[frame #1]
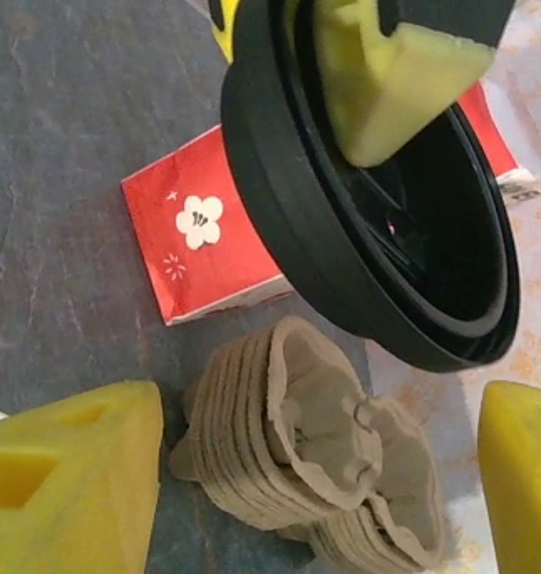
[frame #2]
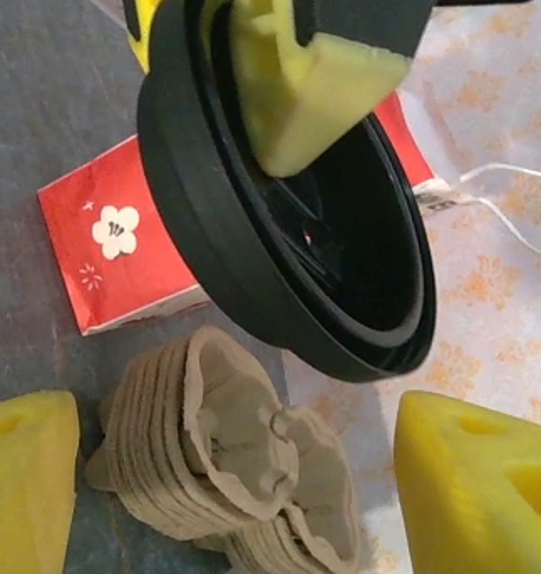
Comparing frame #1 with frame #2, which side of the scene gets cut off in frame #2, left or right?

left

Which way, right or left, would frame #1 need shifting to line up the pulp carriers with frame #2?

left

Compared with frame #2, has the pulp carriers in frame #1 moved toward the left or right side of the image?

right

